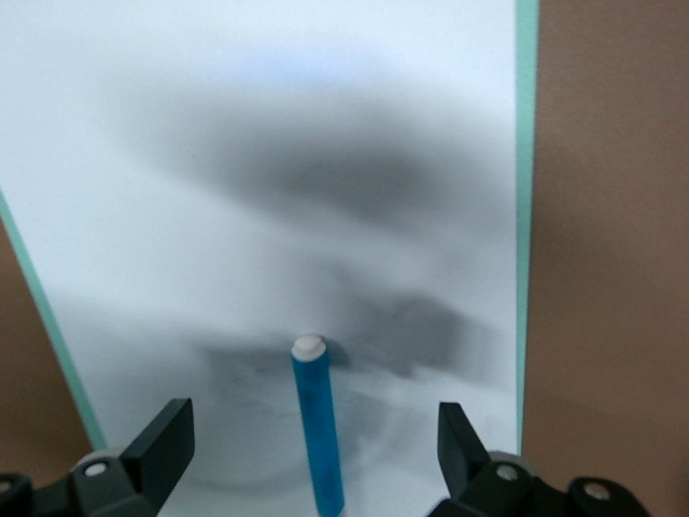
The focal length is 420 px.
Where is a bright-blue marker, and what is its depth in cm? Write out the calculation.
Position in the image: (317, 425)
Opposite edges: (304, 428), (335, 424)
Size in the image = √((335 - 304)² + (428 - 424)²) = 31 px
True size ≈ 1.5 cm
Depth = focal length · true size / size in the image = 420 · 1.5 / 31 = 20.3 cm
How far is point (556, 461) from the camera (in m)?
0.209
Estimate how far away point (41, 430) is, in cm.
22.0
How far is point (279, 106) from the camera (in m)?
0.158
